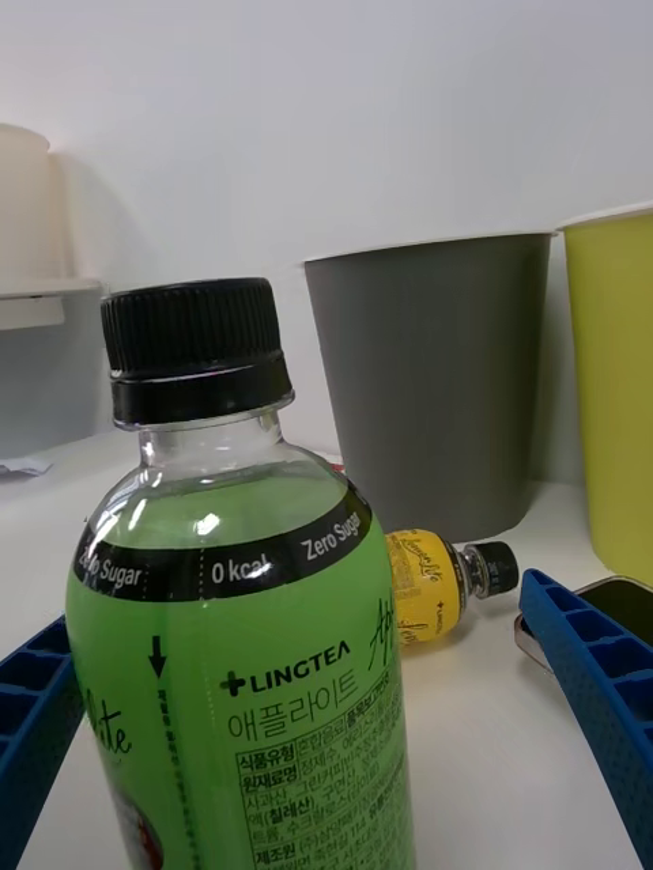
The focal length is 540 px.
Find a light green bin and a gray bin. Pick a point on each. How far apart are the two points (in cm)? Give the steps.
Light green bin: pixel (621, 379), depth ≈ 31.3 cm
Gray bin: pixel (434, 374), depth ≈ 38.1 cm
Difference across the image ≈ 9.7 cm
Depth difference = 38.1 − 31.3 = 6.8 cm
Distance = √(difference across the image² + depth difference²) = √(9.7² + 6.8²) = 11.8 cm
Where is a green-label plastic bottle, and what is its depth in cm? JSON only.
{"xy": [245, 638], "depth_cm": 9.7}
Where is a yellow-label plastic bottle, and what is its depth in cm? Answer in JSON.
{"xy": [423, 596], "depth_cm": 28.9}
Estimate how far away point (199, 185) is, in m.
0.70
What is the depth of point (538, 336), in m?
0.41
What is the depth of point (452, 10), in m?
0.46
